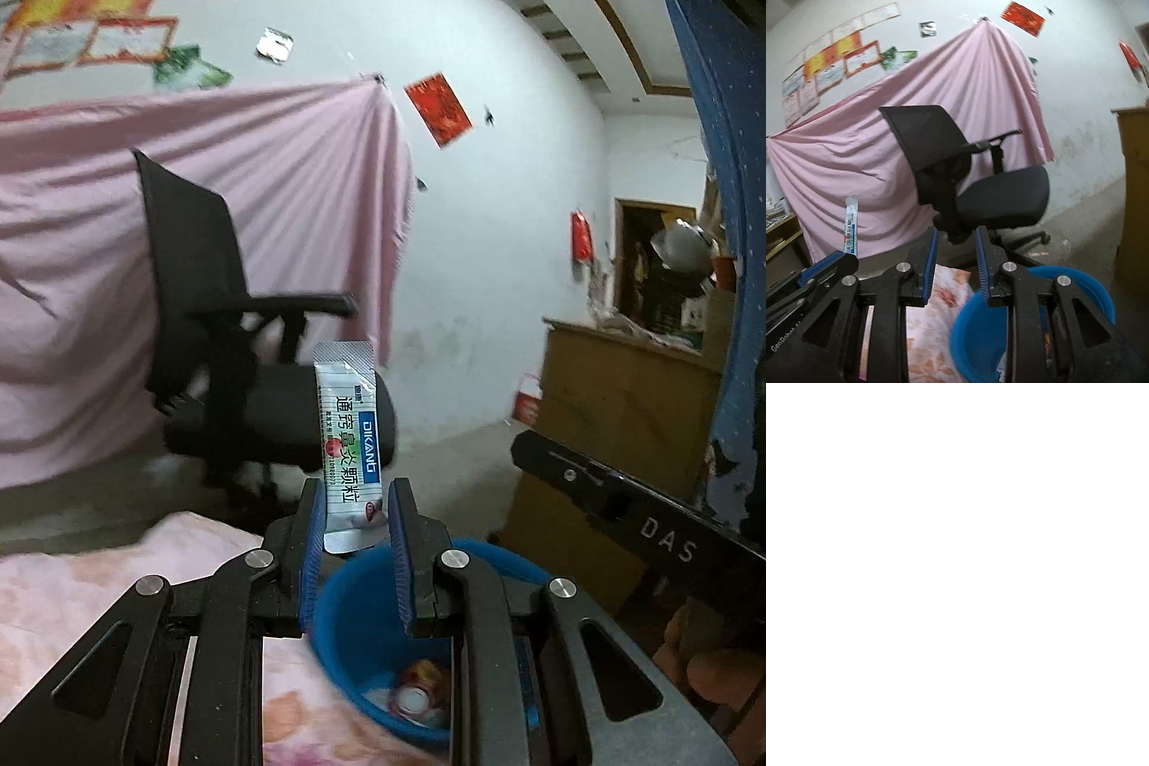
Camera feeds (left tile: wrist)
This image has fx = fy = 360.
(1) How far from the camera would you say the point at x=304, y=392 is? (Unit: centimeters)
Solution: 72.3 centimeters
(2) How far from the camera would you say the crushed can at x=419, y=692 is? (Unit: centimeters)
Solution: 37.0 centimeters
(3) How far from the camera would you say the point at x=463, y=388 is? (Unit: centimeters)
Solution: 180.4 centimeters
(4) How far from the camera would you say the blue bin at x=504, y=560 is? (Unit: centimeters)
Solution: 38.1 centimeters
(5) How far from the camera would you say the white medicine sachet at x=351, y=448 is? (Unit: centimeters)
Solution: 13.6 centimeters
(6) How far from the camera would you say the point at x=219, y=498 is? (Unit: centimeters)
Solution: 107.3 centimeters
